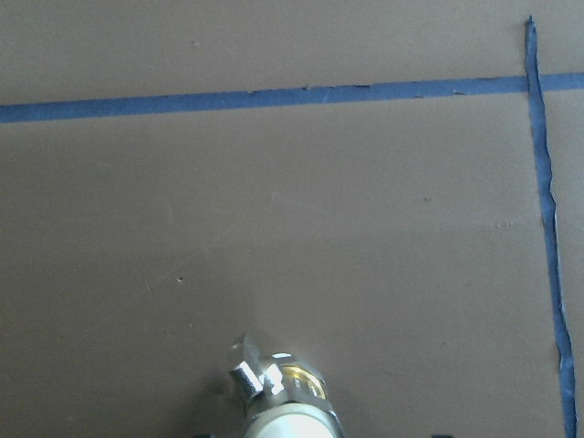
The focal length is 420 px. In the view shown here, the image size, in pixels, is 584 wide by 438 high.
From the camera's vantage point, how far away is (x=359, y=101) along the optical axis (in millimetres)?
243

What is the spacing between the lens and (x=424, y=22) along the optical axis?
249mm

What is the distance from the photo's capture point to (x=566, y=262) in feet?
0.809

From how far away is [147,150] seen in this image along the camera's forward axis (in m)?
0.233

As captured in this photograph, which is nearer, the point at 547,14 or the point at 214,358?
the point at 214,358

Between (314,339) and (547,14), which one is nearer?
(314,339)

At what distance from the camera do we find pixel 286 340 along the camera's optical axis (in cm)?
23.3

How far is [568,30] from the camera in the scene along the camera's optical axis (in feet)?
0.835

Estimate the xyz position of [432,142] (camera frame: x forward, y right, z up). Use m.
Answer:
(0.245, 0.081, 0.045)

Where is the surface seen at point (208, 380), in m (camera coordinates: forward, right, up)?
(0.229, -0.045, -0.086)

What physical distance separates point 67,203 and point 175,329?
0.090 metres

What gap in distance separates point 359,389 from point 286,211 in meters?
0.106

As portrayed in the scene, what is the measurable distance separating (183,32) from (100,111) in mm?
64

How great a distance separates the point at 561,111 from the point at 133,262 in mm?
262

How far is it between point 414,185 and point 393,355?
96mm

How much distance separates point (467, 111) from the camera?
24.7 cm

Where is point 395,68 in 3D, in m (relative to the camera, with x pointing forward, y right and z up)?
(0.246, 0.060, 0.088)

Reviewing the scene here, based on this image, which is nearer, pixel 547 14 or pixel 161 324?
pixel 161 324

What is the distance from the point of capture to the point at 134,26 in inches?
9.32

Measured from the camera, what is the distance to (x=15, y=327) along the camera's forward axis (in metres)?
0.223

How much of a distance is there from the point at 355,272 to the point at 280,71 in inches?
4.77
